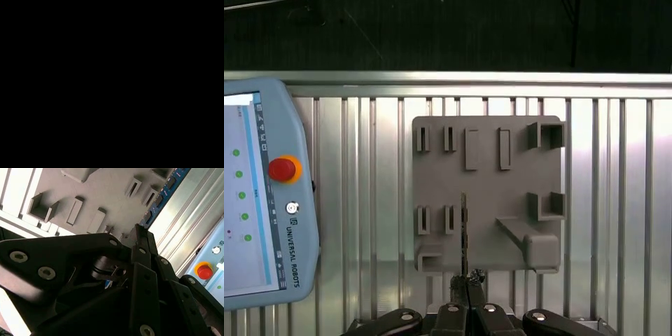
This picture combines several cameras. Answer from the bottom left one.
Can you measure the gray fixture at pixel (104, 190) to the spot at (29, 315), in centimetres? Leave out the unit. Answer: 32.4
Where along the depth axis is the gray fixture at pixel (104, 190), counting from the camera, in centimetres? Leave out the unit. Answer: 36.3
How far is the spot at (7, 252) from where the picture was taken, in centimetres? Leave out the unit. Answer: 7.4
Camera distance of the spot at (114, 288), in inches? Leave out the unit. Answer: 3.5
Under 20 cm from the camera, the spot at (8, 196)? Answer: no
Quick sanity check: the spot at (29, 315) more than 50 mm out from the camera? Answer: yes
